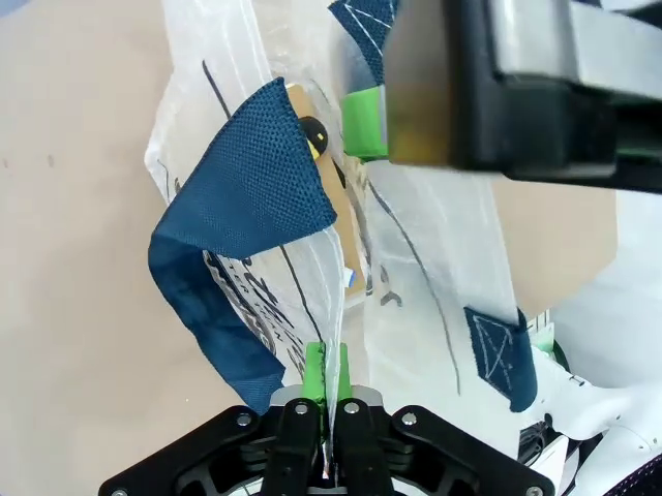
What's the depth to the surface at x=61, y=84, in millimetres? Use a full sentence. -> Looking through the camera, the surface at x=61, y=84 is about 275 mm away.
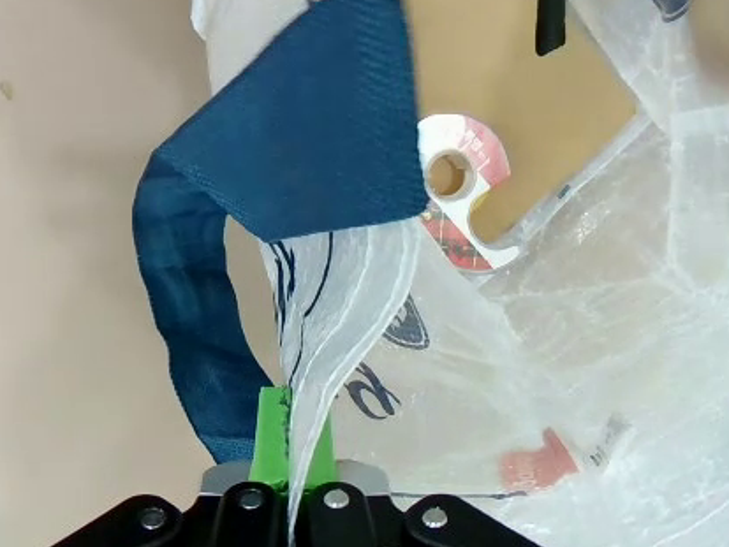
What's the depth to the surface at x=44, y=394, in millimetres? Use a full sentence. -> Looking through the camera, the surface at x=44, y=394 is about 347 mm away.
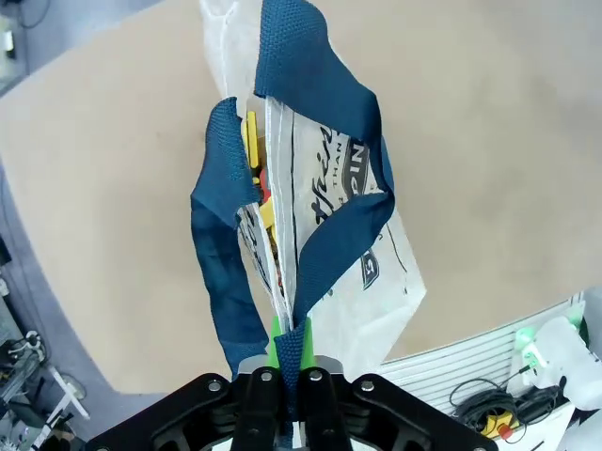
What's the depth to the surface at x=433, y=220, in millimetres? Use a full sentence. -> Looking through the camera, the surface at x=433, y=220 is about 448 mm away.
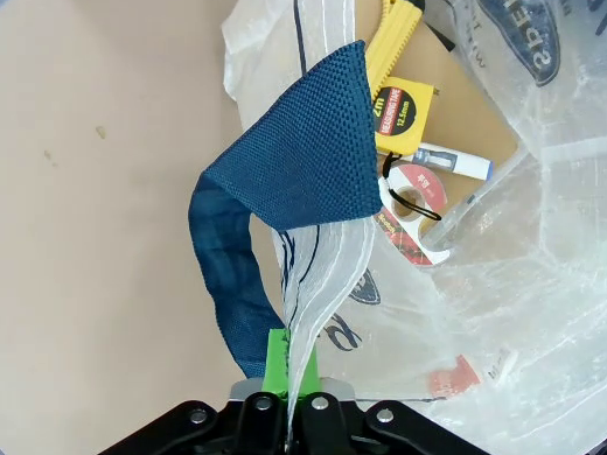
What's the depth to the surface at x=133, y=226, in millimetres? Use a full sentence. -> Looking through the camera, the surface at x=133, y=226 is about 347 mm away.
